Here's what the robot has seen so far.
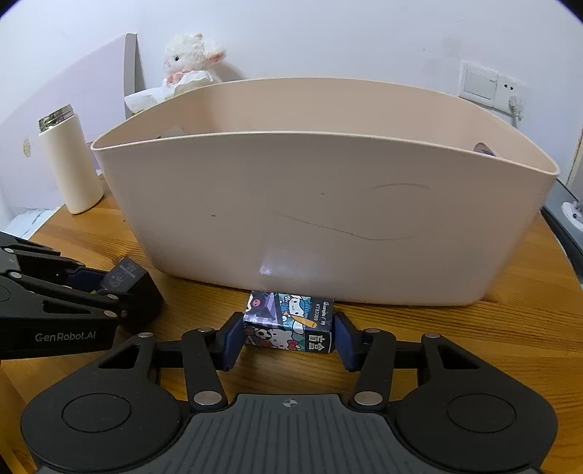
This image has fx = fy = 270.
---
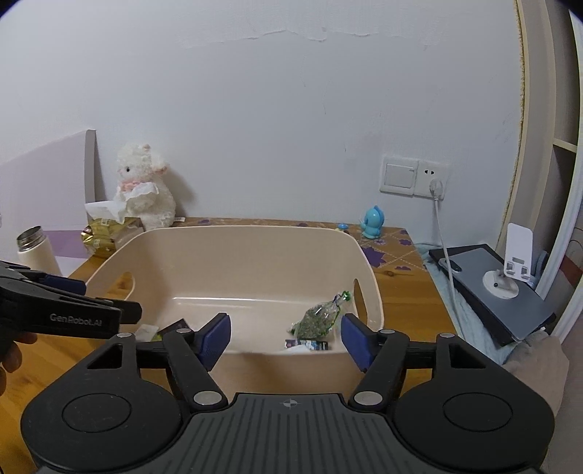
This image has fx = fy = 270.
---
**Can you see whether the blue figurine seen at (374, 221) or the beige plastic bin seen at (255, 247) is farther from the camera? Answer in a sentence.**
I think the blue figurine.

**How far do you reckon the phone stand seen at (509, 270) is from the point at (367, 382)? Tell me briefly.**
Approximately 535 mm.

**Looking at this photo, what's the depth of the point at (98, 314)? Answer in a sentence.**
The camera is 137 mm from the point at (98, 314).

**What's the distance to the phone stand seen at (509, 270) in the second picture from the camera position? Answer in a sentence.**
That's 404 mm.

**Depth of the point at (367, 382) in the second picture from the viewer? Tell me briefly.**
Looks like 64 mm.

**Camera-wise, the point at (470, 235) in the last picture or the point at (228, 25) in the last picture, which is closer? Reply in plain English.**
The point at (228, 25) in the last picture, by the look of it.

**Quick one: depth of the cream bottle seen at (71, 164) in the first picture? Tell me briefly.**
Estimated at 262 mm.

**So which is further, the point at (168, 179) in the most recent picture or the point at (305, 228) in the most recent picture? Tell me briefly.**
Farther: the point at (168, 179) in the most recent picture

